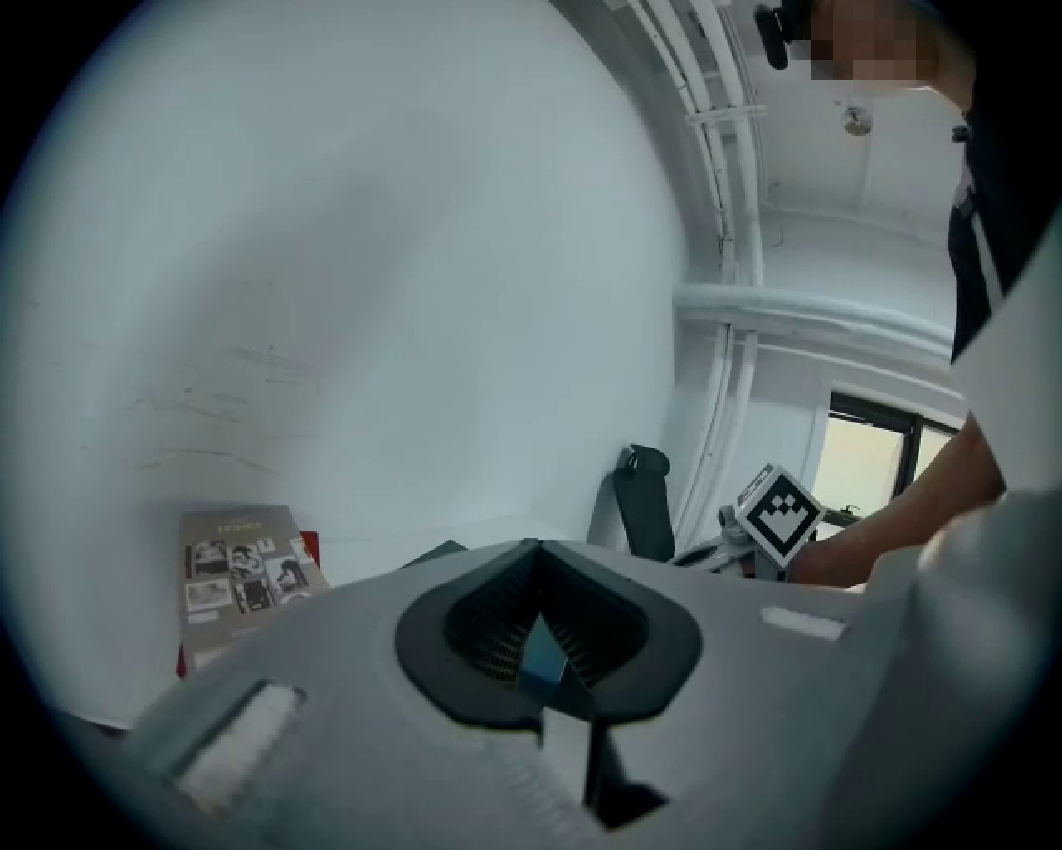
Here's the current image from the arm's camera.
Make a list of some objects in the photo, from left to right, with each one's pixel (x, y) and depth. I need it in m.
black office chair: [639, 488], 1.159 m
white pipe: [686, 530], 1.478 m
white pipe: [719, 475], 1.370 m
white pipe: [720, 352], 1.436 m

